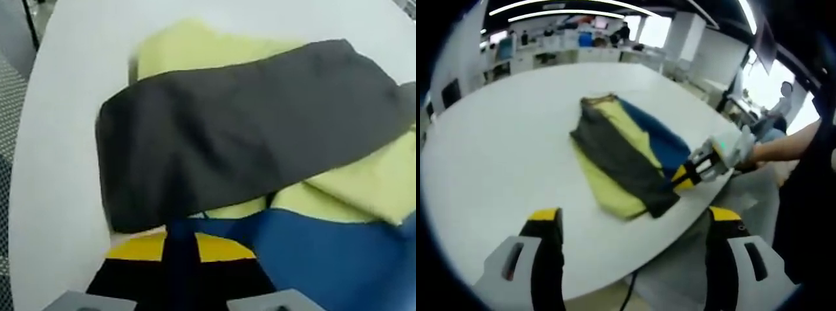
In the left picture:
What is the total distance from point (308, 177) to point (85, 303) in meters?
0.138

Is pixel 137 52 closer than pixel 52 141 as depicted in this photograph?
No

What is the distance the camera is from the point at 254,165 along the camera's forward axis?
146mm

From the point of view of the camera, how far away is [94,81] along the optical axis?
0.161 metres

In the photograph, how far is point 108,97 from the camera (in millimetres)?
157

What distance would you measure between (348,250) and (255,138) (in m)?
0.097

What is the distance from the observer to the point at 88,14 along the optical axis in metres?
0.198

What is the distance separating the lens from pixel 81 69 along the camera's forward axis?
16.3cm

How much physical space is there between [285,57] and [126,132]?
0.158m

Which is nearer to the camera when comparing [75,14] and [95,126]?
[95,126]

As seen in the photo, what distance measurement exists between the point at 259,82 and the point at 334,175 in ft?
0.290

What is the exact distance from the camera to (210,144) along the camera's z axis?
0.480 feet

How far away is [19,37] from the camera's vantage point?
15.9 centimetres

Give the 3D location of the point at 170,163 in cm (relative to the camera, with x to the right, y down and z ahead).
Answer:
(-2.1, 0.4, 13.7)

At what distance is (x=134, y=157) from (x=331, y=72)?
199 mm

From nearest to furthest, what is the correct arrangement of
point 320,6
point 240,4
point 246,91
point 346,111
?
point 246,91, point 346,111, point 240,4, point 320,6

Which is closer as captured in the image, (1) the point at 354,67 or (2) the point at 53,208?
(2) the point at 53,208

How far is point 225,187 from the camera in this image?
139 millimetres

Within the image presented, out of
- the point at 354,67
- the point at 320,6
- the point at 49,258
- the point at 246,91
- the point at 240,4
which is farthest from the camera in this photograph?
the point at 320,6

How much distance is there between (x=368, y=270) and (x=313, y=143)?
9.9cm

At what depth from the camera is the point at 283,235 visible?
121 mm

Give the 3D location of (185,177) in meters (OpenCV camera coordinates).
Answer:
(-0.012, 0.012, 0.136)

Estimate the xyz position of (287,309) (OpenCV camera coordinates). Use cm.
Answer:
(2.4, 4.4, 5.8)
